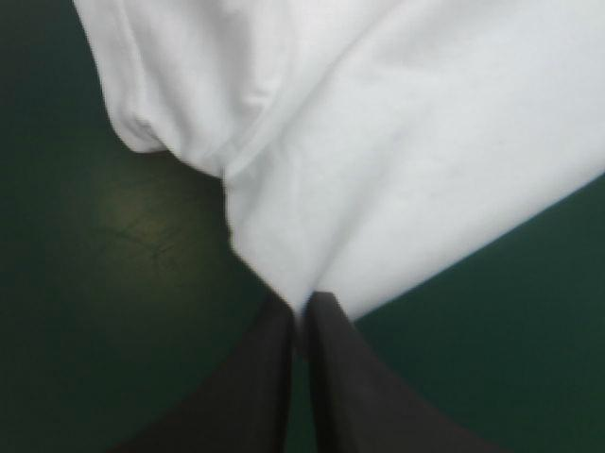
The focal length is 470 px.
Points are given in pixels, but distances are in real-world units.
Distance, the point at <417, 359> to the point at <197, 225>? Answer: Roughly 12.1 cm.
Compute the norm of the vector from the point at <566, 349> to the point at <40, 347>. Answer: Roughly 24.9 cm.
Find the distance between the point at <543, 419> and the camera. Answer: Roughly 22.9 cm.
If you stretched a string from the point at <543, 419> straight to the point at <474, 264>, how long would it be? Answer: Roughly 8.9 cm.
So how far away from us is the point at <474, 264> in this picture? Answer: Roughly 21.0 cm.
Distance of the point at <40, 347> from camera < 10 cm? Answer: No.
